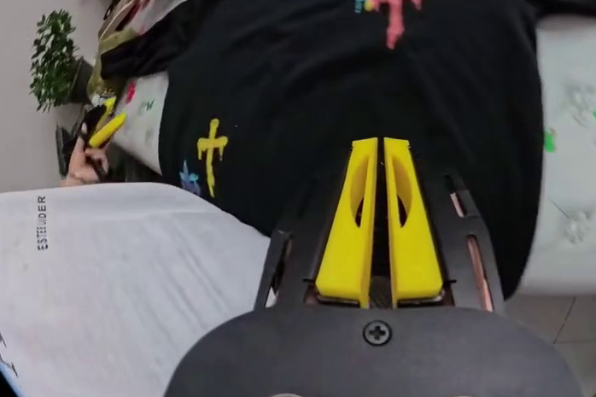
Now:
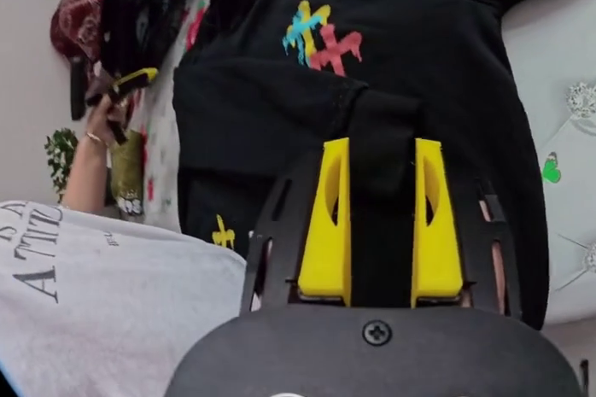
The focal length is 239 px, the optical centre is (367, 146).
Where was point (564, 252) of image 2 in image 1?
[550, 213]
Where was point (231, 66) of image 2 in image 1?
out of view
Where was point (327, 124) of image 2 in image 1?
[373, 49]
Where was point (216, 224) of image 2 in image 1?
[206, 130]
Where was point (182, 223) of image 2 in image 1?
[162, 127]
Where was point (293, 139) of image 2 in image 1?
[332, 55]
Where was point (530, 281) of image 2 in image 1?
[519, 231]
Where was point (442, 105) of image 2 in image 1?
[479, 63]
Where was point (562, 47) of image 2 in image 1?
[576, 57]
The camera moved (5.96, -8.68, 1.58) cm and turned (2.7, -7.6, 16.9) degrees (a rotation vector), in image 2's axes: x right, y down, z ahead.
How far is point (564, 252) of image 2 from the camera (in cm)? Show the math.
Match in image 1: (550, 213)
Lens distortion: too large to triangulate
Estimated depth ~ 17.6 cm
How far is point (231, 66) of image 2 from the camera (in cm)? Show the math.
Match in image 1: out of view, so can't triangulate
Estimated depth ~ 39.7 cm
